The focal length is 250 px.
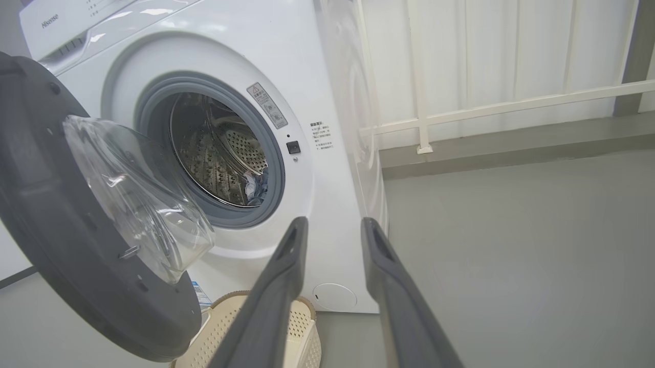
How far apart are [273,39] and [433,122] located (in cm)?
106.4

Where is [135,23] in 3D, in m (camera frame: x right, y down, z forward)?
(-0.300, -0.287, 0.380)

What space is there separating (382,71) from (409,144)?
1.310 ft

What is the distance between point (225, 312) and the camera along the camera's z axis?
63.4 cm

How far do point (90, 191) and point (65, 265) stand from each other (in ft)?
0.262

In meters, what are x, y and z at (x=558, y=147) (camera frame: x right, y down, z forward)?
(0.964, -0.240, 1.008)

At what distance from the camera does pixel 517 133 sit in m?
1.197

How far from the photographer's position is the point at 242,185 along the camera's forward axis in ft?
2.451

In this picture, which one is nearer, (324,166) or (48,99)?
(48,99)

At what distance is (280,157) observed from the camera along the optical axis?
1.547ft

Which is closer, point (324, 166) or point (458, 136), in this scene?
point (324, 166)

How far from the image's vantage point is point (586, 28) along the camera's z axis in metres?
0.920

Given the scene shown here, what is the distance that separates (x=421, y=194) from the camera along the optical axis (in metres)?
1.077

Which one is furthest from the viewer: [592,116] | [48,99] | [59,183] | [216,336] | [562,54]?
[592,116]

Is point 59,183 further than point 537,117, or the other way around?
point 537,117

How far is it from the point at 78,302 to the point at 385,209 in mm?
819

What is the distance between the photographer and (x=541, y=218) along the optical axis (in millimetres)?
779

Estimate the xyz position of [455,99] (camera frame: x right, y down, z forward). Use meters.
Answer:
(0.611, -0.503, 1.180)

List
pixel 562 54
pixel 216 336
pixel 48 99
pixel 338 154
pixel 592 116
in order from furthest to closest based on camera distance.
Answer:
pixel 592 116 > pixel 562 54 > pixel 216 336 > pixel 338 154 > pixel 48 99

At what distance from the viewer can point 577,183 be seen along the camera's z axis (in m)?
0.875

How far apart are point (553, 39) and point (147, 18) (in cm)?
139.1

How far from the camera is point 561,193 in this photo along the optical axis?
0.850 m

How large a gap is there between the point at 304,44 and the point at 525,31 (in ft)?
3.811
